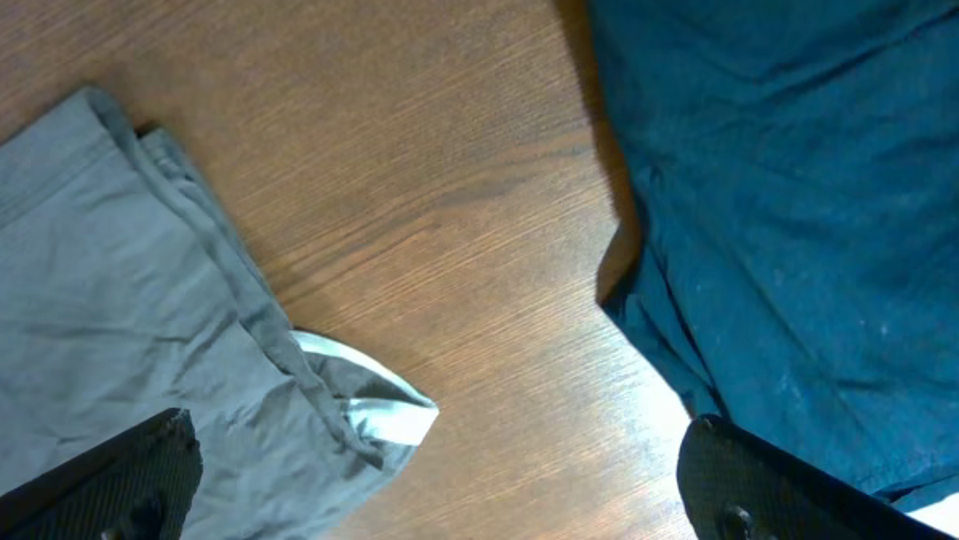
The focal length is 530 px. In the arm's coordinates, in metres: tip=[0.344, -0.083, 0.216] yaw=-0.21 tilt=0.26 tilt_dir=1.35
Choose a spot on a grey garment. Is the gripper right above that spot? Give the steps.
Grey garment: at (108, 319)
Spot straight below the gripper: (439, 242)
Gap right in the image ~ -0.211 m
Gap up in the image ~ -0.051 m
Image right, in the arm's axes = (cos(yaw), sin(yaw)) = (cos(-0.21), sin(-0.21)) = (0.978, -0.208)
Image up, in the arm's axes = (-sin(yaw), cos(yaw)) = (0.208, 0.978)
Move = gap right * image right + gap up * image up = -0.211 * (0.978, -0.208) + (-0.051) * (0.208, 0.978) = (-0.217, -0.006) m
New position = tip + move = (0.344, -0.083) + (-0.217, -0.006) = (0.127, -0.089) m
Length of the move = sqrt((-0.217)**2 + (-0.006)**2) = 0.217 m
Lined up (within 0.02 m)? 0.217 >= 0.02, so no
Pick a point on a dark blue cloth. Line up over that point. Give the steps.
Dark blue cloth: at (777, 63)
Spot straight below the gripper: (439, 242)
Gap right in the image ~ 0.172 m
Gap up in the image ~ 0.099 m
Image right, in the arm's axes = (cos(yaw), sin(yaw)) = (cos(-0.21), sin(-0.21)) = (0.978, -0.208)
Image up, in the arm's axes = (-sin(yaw), cos(yaw)) = (0.208, 0.978)
Move = gap right * image right + gap up * image up = 0.172 * (0.978, -0.208) + 0.099 * (0.208, 0.978) = (0.189, 0.061) m
New position = tip + move = (0.344, -0.083) + (0.189, 0.061) = (0.533, -0.022) m
Length of the move = sqrt(0.189**2 + 0.061**2) = 0.199 m
Lined up to begin with (within 0.02 m)? 0.199 >= 0.02, so no
